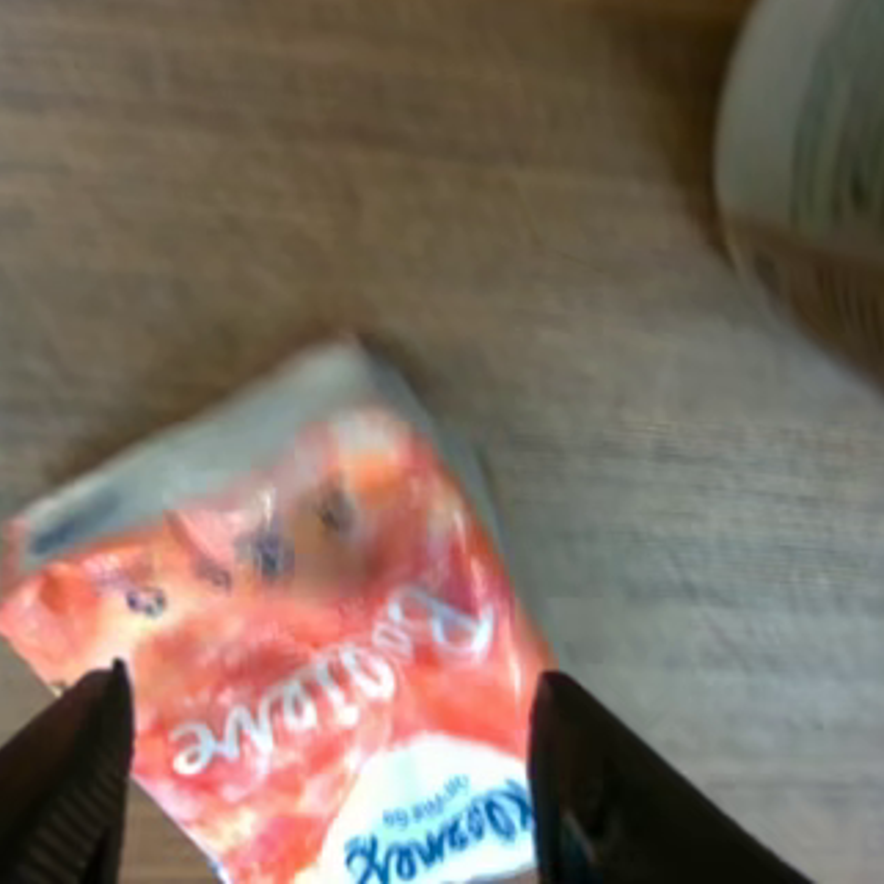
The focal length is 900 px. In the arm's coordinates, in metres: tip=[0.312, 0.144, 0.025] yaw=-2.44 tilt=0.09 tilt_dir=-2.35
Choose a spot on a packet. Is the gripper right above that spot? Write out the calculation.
Packet: at (262, 563)
Going straight down, the gripper lands at: (320, 650)
Gap right in the picture ≈ -0.006 m
Gap up in the picture ≈ 0.012 m
Picture right, in the arm's axes = (cos(yaw), sin(yaw)) = (cos(-2.44), sin(-2.44)) = (-0.764, -0.645)
Picture up, in the arm's axes = (-sin(yaw), cos(yaw)) = (0.645, -0.764)
Move = gap right × picture right + gap up × picture up = -0.006 × (-0.764, -0.645) + 0.012 × (0.645, -0.764) = (0.012, -0.005) m
New position = tip + move = (0.312, 0.144) + (0.012, -0.005) = (0.324, 0.139) m
Distance to move = √(0.012² + (-0.005)²) = 0.013 m
Lined up (within 0.02 m)? 0.013 < 0.02, so yes
